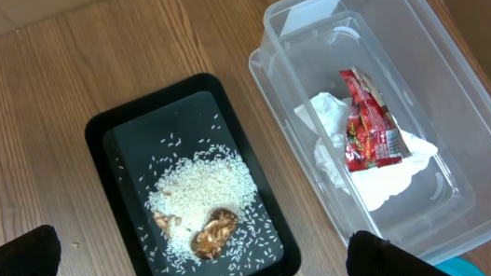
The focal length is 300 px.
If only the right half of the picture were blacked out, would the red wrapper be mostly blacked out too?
Yes

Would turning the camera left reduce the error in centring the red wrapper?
No

